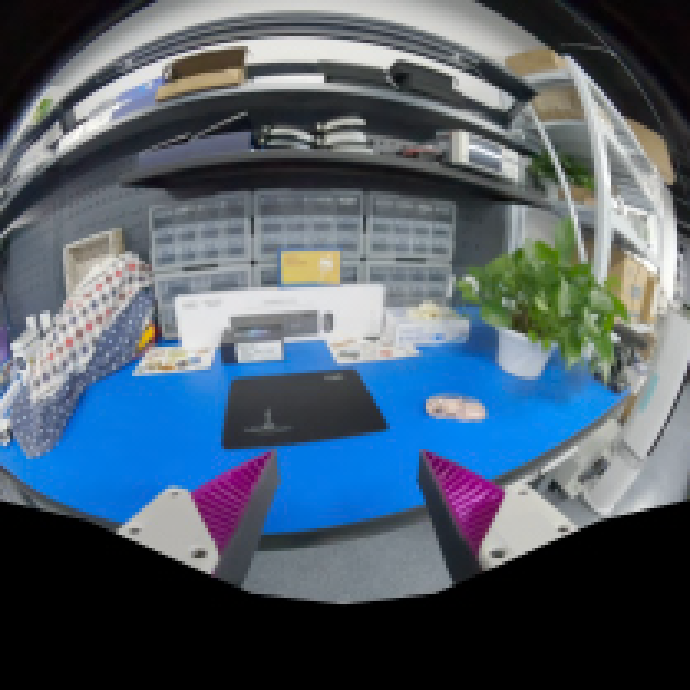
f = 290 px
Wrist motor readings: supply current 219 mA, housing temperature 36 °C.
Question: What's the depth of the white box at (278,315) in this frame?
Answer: 0.701 m

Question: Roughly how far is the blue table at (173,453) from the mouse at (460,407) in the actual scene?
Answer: 0.473 m

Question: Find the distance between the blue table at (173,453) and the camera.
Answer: 0.357 m

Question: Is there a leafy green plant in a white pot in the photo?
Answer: Yes, a leafy green plant sits in a white pot.

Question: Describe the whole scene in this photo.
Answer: A gripper with purple ridged fingers faces a bright blue work table holding a black mat, some boxes, a potted plant and patterned fabric. Behind the table are clear drawer organisers and dark shelves loaded with various items. A white shelving unit with boxes stands on the right.

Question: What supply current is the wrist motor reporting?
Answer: 219 mA

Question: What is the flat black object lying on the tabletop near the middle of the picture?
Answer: A black mouse pad

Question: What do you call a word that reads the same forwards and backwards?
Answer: A palindrome

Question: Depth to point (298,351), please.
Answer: 0.696 m

